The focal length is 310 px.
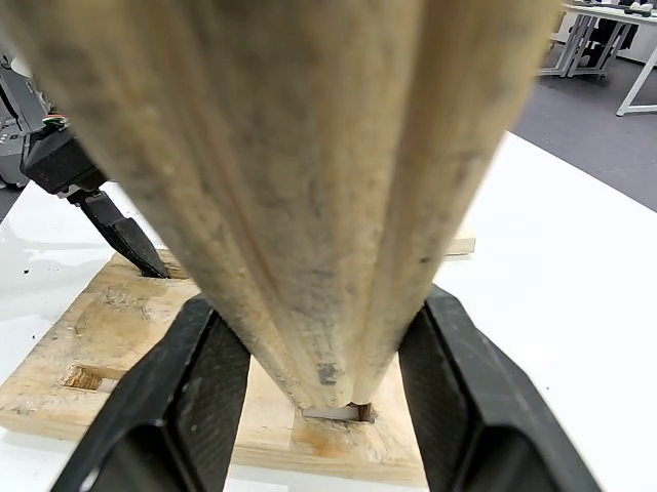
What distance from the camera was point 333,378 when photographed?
8.8 cm

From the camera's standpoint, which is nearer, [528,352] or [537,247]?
[528,352]

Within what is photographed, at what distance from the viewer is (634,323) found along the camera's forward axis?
22.0 cm

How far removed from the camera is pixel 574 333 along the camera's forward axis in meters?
0.215

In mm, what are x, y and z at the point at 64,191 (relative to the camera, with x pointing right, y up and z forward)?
(-167, 47, 198)

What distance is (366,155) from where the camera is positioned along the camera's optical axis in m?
0.042

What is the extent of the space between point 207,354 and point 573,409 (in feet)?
0.703

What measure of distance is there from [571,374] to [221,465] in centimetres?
21.8

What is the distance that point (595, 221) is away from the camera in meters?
0.303

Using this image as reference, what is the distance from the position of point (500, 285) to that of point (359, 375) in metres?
0.201

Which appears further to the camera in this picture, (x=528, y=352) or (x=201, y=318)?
(x=528, y=352)

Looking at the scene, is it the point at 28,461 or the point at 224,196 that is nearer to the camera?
the point at 224,196

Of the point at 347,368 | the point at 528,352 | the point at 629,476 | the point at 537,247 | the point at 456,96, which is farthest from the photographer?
the point at 537,247

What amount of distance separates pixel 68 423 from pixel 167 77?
19.9 cm

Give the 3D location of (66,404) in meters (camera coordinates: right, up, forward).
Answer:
(-0.140, -0.075, 0.167)

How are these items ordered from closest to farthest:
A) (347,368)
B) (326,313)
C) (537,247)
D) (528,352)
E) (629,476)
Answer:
(326,313), (347,368), (629,476), (528,352), (537,247)

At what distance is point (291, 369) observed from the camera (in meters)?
0.085

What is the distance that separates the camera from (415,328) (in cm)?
7.1

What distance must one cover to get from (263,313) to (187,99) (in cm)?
4.0

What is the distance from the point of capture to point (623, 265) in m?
0.260

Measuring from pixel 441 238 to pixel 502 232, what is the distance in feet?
0.926

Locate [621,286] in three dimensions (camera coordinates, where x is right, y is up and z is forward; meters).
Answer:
(0.233, -0.017, 0.244)

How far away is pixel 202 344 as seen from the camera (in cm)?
6.2
